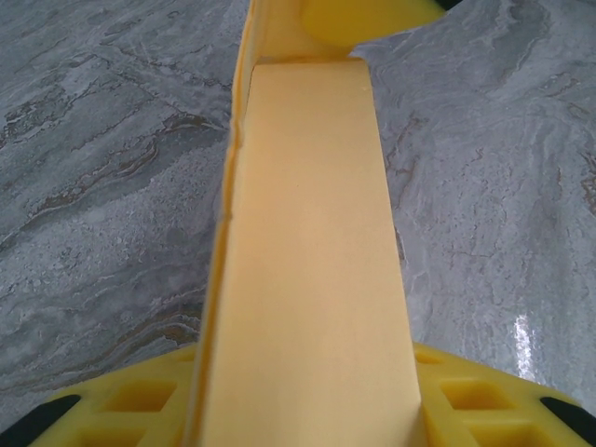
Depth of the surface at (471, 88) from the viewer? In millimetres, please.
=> 276 millimetres
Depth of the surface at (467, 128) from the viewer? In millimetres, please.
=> 250 millimetres
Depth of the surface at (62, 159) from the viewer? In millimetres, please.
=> 250 millimetres
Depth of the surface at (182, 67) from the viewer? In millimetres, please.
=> 311 millimetres
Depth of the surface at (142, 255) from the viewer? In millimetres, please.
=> 202 millimetres
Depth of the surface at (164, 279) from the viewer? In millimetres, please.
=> 192 millimetres
